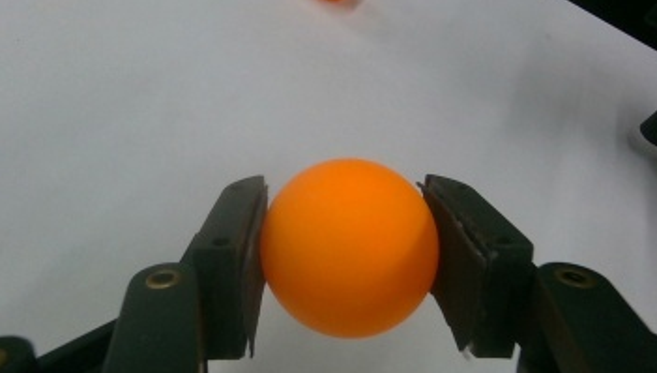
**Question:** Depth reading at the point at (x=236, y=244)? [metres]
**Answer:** Its depth is about 0.071 m.

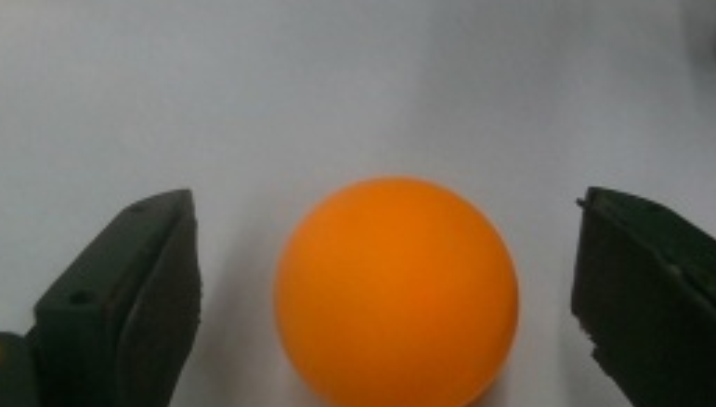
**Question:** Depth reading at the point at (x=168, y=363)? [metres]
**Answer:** Its depth is about 0.081 m.

